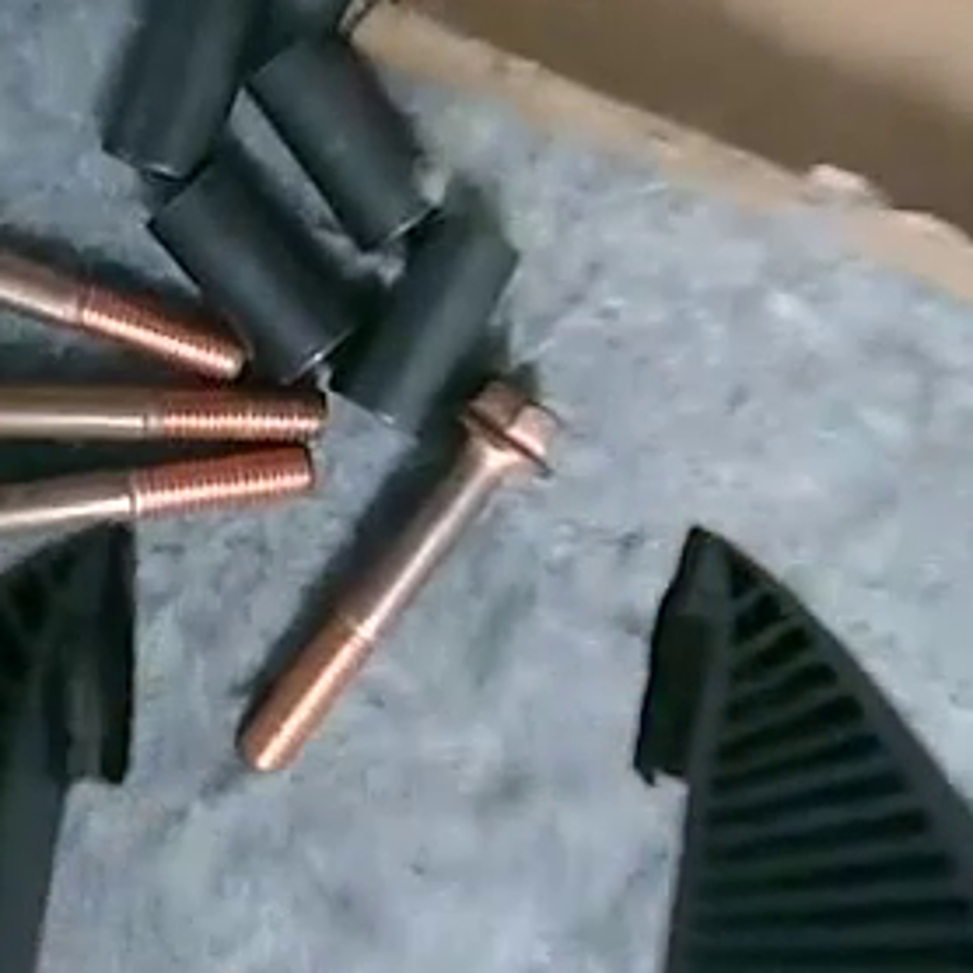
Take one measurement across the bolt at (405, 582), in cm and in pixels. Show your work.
Actual size: about 7.3 cm
Edges: (273, 769), (532, 403)
Size in the image = sqrt((532 - 273)^2 + (769 - 403)^2) = 448 px
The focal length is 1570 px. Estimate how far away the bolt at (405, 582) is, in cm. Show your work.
Distance from the camera = focal length * actual size / size in the image = 1570 * 7.3 / 448 = 25.6 cm
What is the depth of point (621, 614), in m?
0.263
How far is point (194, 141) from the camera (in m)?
0.245
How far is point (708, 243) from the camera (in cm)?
26.3
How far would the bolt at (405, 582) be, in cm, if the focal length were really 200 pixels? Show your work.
Distance from the camera = focal length * actual size / size in the image = 200 * 7.3 / 448 = 3.3 cm
